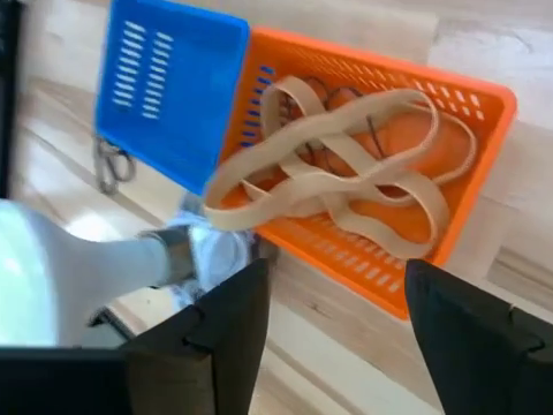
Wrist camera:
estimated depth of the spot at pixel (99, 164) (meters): 0.44
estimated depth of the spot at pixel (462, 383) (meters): 0.07
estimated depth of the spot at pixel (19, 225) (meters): 0.18
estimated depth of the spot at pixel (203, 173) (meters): 0.28
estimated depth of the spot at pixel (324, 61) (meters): 0.21
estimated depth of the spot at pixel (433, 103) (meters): 0.19
